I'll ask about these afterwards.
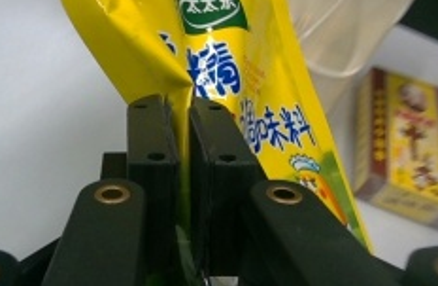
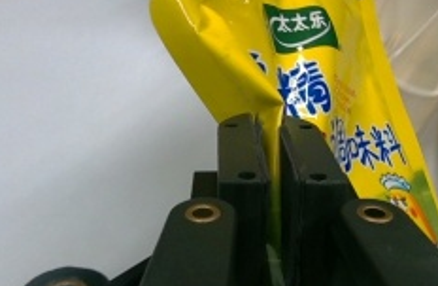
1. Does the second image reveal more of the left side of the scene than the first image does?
yes
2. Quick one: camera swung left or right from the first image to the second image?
left
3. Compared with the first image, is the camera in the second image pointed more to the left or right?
left
